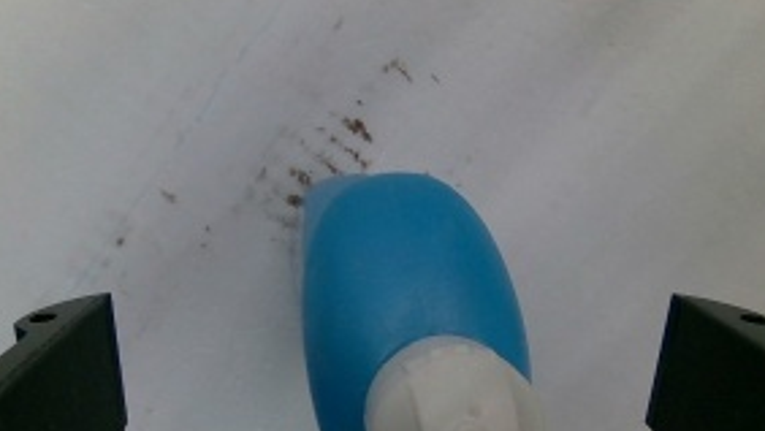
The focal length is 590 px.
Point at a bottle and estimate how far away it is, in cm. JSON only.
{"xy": [424, 394], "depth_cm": 10.4}
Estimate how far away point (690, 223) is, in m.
0.299
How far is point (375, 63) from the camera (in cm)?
27.2
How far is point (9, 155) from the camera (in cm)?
26.5
